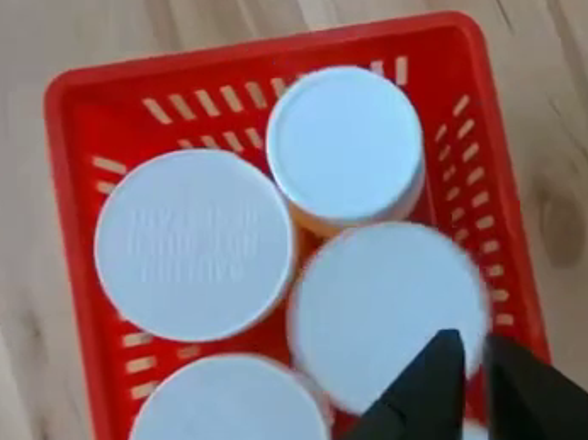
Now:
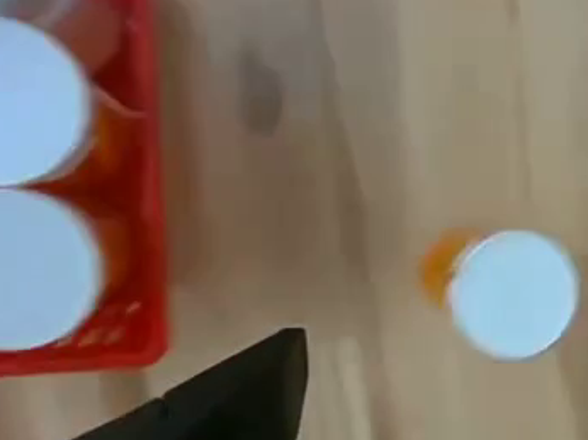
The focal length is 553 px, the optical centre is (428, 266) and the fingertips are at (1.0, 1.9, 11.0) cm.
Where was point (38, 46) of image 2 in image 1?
[432, 244]
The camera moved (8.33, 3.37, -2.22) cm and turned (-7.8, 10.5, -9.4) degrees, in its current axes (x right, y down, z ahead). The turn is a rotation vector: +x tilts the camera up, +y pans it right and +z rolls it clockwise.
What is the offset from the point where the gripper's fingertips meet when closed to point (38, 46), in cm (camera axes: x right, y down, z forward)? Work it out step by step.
Match in image 1: (432, 244)
Lens distortion: small
With the camera's turn undone = (432, 244) rotated by (7.8, -10.5, 9.4) degrees = (339, 159)
Parallax in x = 339 - 38 = 301 px
Pixels from centre = 339 - 428 = -89 px
Depth = (focal length · move right - pixels from centre · move ahead) / parallax = (553 · 8.33 - (-89) · (-2.22)) / 301 = (4606.49 - 197.58) / 301 = 4408.91 / 301 = 14.6 cm
Right of the camera = (x - centre x) · depth / focal length = (38 - 428) · 14.6 / 553 = -10.3 cm
Down from the camera = (y - centre y) · depth / focal length = (46 - 266) · 14.6 / 553 = -5.8 cm
Offset = (right, down, depth) - fingertips = (-10.3, -5.8, 14.6) - (1.0, 1.9, 11.0) = (-11.3, -7.7, 3.6) cm
Would closing now pinch that exact spot? no
